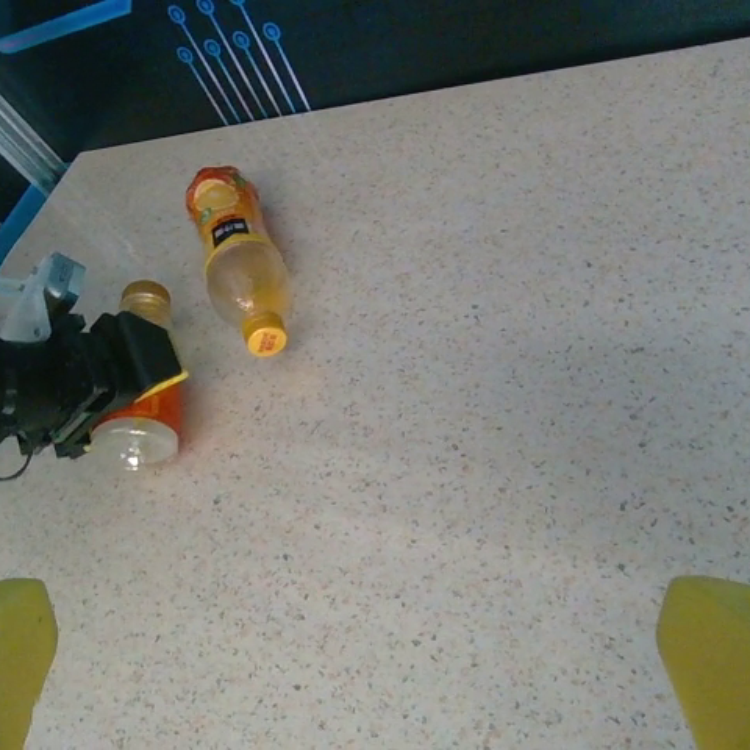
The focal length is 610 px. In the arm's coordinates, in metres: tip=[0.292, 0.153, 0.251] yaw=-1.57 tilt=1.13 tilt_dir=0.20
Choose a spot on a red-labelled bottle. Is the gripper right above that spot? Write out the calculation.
Red-labelled bottle: pixel (142, 427)
Where the gripper would land: (554, 747)
Error right in the image ≈ -0.226 m
Error up in the image ≈ 0.191 m
Image right, in the arm's axes = (cos(yaw), sin(yaw)) = (cos(-1.57), sin(-1.57)) = (0.001, -1.000)
Image up, in the arm's axes = (-sin(yaw), cos(yaw)) = (1.000, 0.001)
Move = error right × image right + error up × image up = -0.226 × (0.001, -1.000) + 0.191 × (1.000, 0.001) = (0.191, 0.226) m
Goal = tip + move = (0.292, 0.153) + (0.191, 0.226) = (0.483, 0.379) m
Distance to move = √(0.191² + 0.226²) = 0.296 m
Lined up (within 0.02 m)? 0.296 ≥ 0.02, so no
